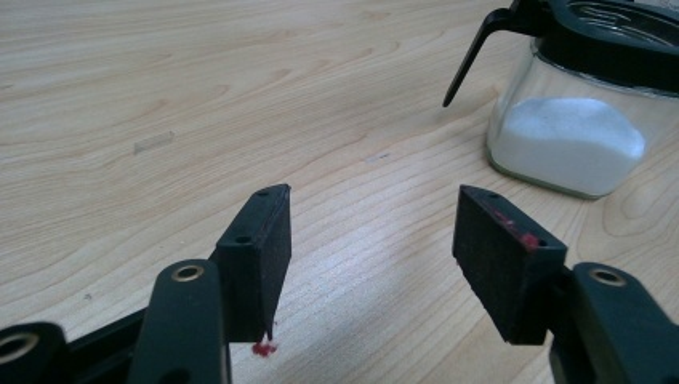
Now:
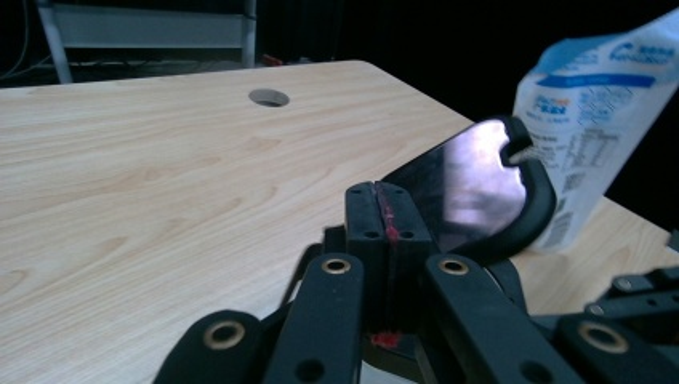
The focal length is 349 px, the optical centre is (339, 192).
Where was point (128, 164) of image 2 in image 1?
[269, 27]
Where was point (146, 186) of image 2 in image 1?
[290, 40]
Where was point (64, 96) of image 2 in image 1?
out of view
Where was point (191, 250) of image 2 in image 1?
[345, 78]
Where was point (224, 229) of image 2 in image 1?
[367, 67]
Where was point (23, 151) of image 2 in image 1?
[184, 19]
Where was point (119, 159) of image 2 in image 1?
[260, 24]
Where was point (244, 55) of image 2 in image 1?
out of view
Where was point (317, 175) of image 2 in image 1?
[432, 35]
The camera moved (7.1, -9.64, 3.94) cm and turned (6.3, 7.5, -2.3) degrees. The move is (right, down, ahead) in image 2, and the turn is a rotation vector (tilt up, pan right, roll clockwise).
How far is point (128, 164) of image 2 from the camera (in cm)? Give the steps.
In image 1: (269, 27)
Lens distortion: small
Without the rotation = (269, 27) rotated by (-6.3, -7.5, 2.3) degrees = (230, 64)
Shift in x = 230 - 128 = 102 px
Pixels from centre = 230 - 339 = -109 px
Depth = (focal length · move right - pixels from centre · move ahead) / shift = (349 · 7.1 - (-109) · 3.94) / 102 = (2477.9 - (-429.46)) / 102 = 2907.36 / 102 = 28.5 cm
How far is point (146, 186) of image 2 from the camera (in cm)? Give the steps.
In image 1: (290, 40)
Lens distortion: small
Without the rotation = (290, 40) rotated by (-6.3, -7.5, 2.3) degrees = (251, 78)
Shift in y = 78 - 186 = -108 px
Pixels from centre = 78 - 192 = -114 px
Depth = (focal length · move down - pixels from centre · move ahead) / shift = (349 · (-9.64) - (-114) · 3.94) / (-108) = (-3364.36 - (-449.16)) / (-108) = -2915.2 / (-108) = 27.0 cm
